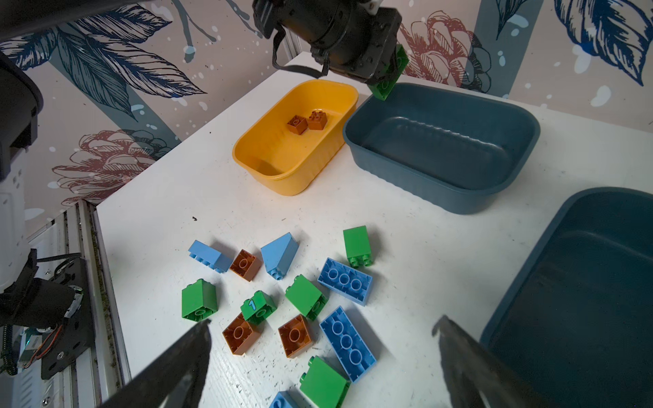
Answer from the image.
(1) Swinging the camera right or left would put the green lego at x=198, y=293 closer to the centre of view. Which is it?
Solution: left
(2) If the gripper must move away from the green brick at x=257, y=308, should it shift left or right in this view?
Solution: right
